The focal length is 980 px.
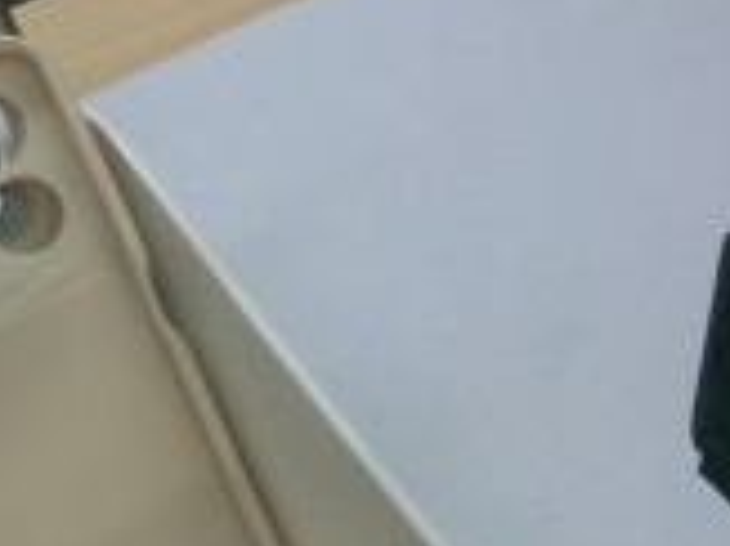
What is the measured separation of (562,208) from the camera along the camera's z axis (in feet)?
1.161

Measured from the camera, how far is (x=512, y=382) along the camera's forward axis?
307 mm

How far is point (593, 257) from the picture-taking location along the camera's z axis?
34.2 centimetres

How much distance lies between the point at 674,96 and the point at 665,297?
10.1cm

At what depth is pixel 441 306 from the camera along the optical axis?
0.321m

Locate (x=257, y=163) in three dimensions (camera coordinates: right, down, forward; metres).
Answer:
(-0.040, -0.040, 0.353)

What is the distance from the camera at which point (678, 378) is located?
315 mm

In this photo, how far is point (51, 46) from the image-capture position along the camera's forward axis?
418 mm

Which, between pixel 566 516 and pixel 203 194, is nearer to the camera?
pixel 566 516

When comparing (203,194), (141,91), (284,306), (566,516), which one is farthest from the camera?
(141,91)

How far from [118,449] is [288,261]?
12.1cm

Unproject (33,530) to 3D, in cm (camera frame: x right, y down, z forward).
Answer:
(-7.3, 5.7, 20.9)

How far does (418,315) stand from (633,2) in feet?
0.649

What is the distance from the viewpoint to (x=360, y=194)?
1.144 ft

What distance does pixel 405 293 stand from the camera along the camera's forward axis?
12.73 inches

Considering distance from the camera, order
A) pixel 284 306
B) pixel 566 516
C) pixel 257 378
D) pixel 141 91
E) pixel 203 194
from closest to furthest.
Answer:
pixel 257 378 → pixel 566 516 → pixel 284 306 → pixel 203 194 → pixel 141 91

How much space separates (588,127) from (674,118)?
3.3 centimetres

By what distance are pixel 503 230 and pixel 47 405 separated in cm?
18.4

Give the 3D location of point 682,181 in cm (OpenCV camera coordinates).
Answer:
(11.0, -3.3, 36.8)

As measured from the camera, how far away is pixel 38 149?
0.691 feet

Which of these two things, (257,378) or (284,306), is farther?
(284,306)

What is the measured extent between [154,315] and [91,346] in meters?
0.016
